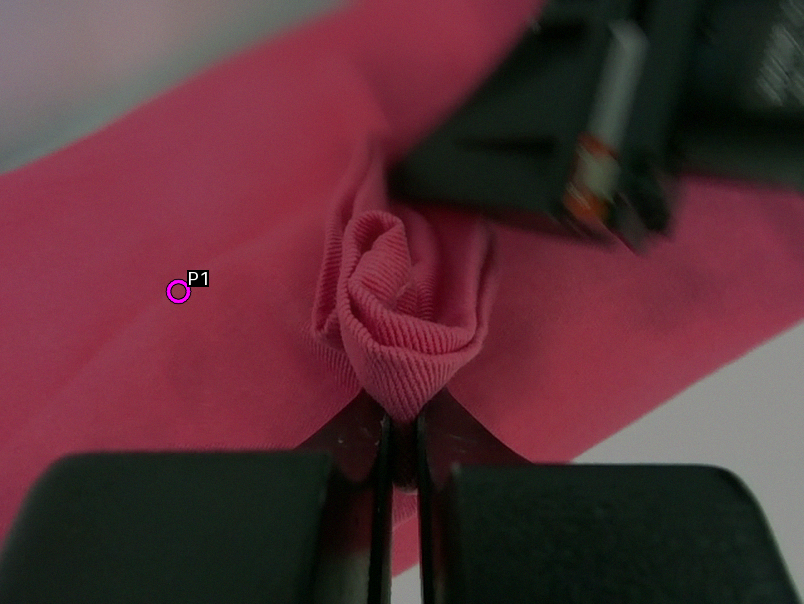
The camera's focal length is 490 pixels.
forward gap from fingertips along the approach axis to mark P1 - 5.2cm
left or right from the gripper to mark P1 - Left
